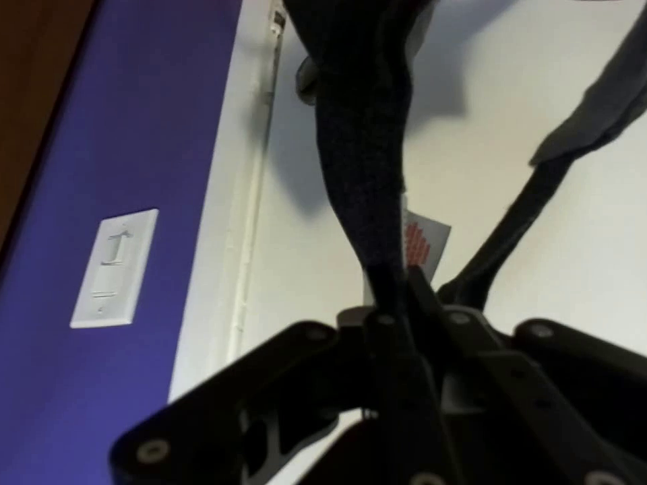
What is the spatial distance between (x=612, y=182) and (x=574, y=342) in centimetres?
29.2

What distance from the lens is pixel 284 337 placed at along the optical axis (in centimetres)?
11.9

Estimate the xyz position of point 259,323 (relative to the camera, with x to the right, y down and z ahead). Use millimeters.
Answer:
(-53, 67, 407)

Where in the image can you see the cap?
(364, 127)

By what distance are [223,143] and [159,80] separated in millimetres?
197

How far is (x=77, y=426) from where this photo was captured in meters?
0.438

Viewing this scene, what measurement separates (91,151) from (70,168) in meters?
0.036

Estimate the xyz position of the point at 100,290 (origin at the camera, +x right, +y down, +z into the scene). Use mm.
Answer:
(-232, 50, 503)

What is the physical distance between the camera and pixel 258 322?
407 millimetres

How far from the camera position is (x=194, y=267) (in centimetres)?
44.4

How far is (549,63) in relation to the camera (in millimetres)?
411

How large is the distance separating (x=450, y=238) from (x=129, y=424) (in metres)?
0.310

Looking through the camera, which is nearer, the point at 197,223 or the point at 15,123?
the point at 197,223

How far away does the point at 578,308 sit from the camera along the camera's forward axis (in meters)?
0.348

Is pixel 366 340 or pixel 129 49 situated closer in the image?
pixel 366 340

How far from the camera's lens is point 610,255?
0.349 metres

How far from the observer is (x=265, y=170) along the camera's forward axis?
47.1 cm
